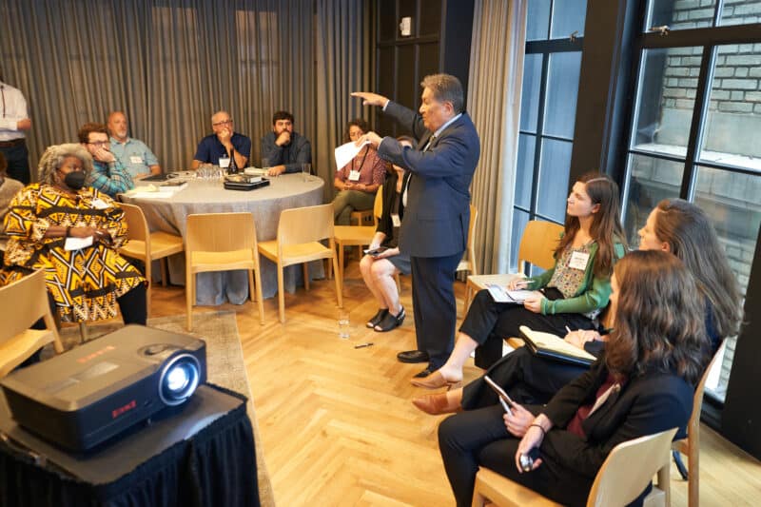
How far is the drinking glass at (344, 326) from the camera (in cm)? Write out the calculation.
Endpoints: (343, 310), (344, 339)
Actual size ≈ 19.9 cm
Size in the image = √((344 − 343)² + (339 − 310)²) = 29 px
Focal length ≈ 560 px
Depth = focal length × actual size ÷ size in the image = 560 × 19.9 ÷ 29 = 384.3 cm
